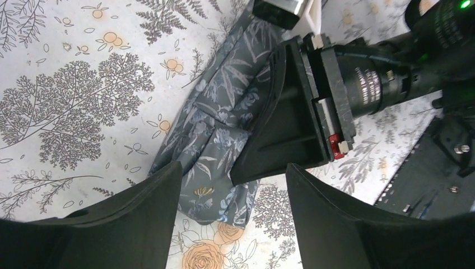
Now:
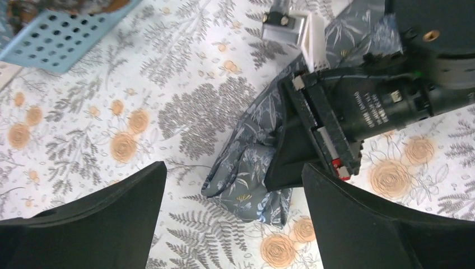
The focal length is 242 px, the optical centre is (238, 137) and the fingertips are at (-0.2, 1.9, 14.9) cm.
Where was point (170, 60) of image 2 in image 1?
[6, 24]
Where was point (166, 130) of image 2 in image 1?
[10, 131]
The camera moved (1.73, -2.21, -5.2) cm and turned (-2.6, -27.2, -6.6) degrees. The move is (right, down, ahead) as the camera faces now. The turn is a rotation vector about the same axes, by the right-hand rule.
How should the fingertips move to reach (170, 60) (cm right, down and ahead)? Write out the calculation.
In image 1: (6, 24)
Lens distortion: small
Without the rotation = (6, 24) rotated by (2.6, 27.2, 6.6) degrees = (174, 25)
Shift in y = 25 − 60 = -35 px
Pixels from centre = 25 − 137 = -112 px
Depth = (focal length × move down − pixels from centre × move ahead) / shift = (242 × (-2.21) − (-112) × (-5.2)) / (-35) = (-534.82 − 582.4) / (-35) = -1117.22 / (-35) = 31.9 cm
Right of the camera = (x − centre x) × depth / focal length = (170 − 238) × 31.9 / 242 = -9.0 cm
Down from the camera = (y − centre y) × depth / focal length = (60 − 137) × 31.9 / 242 = -10.1 cm
From the fingertips = (right, down, depth) − fingertips = (-9.0, -10.1, 31.9) − (-0.2, 1.9, 14.9) = (-8.8, -12.0, 17.0) cm
Between the fingers? no
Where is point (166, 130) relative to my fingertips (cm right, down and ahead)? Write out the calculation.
In image 1: (10, 131)
Lens distortion: small
Without the rotation = (10, 131) rotated by (2.6, 27.2, 6.6) degrees = (170, 108)
Shift in y = 108 − 130 = -22 px
Pixels from centre = 108 − 137 = -29 px
Depth = (focal length × move down − pixels from centre × move ahead) / shift = (242 × (-2.21) − (-29) × (-5.2)) / (-22) = (-534.82 − 150.8) / (-22) = -685.62 / (-22) = 31.2 cm
Right of the camera = (x − centre x) × depth / focal length = (166 − 238) × 31.2 / 242 = -9.3 cm
Down from the camera = (y − centre y) × depth / focal length = (130 − 137) × 31.2 / 242 = -0.9 cm
From the fingertips = (right, down, depth) − fingertips = (-9.3, -0.9, 31.2) − (-0.2, 1.9, 14.9) = (-9.1, -2.8, 16.3) cm
Between the fingers? no
